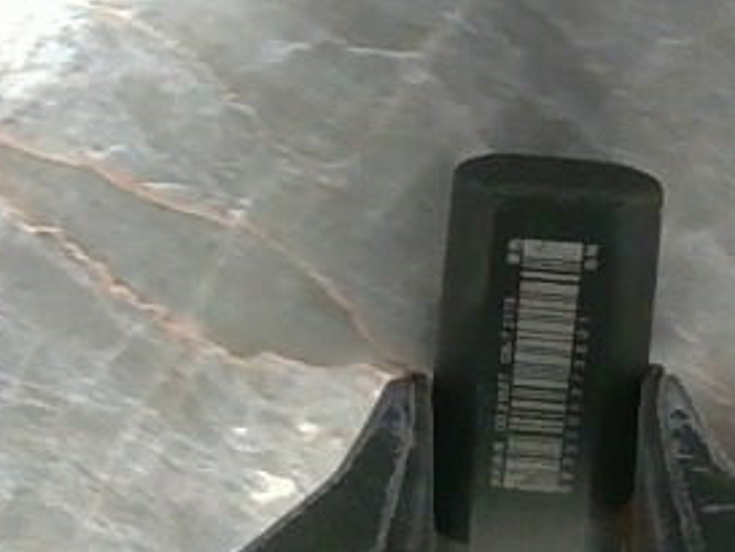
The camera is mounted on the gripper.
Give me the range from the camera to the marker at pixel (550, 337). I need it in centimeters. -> ~13.1 centimeters.
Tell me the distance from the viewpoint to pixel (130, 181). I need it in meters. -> ~0.150 meters.
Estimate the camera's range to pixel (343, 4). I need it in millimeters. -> ~139 millimeters.
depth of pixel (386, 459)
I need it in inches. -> ~4.5 inches.
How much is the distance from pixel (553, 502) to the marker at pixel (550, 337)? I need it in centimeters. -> ~2.0 centimeters.
